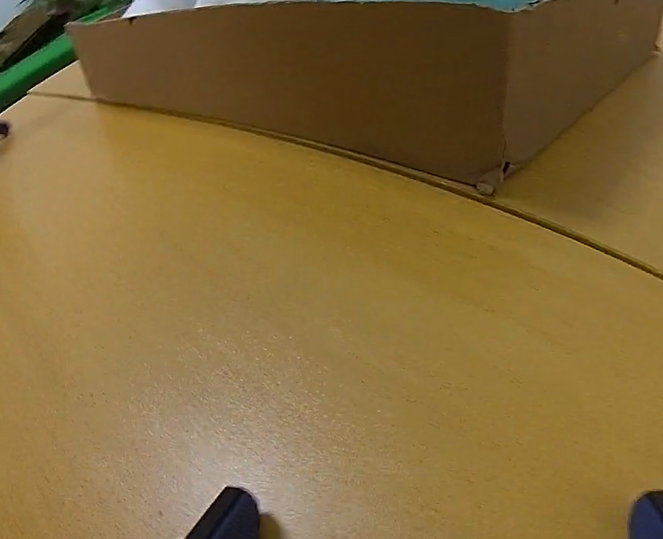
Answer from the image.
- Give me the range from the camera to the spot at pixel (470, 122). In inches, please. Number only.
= 7.2
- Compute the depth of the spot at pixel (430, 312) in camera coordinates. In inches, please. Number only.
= 6.2
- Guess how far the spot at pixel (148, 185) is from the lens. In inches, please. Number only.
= 10.3
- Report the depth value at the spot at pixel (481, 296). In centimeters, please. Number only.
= 15.9
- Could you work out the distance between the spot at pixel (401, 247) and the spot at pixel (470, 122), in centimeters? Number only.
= 5.9
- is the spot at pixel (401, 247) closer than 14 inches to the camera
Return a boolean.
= true
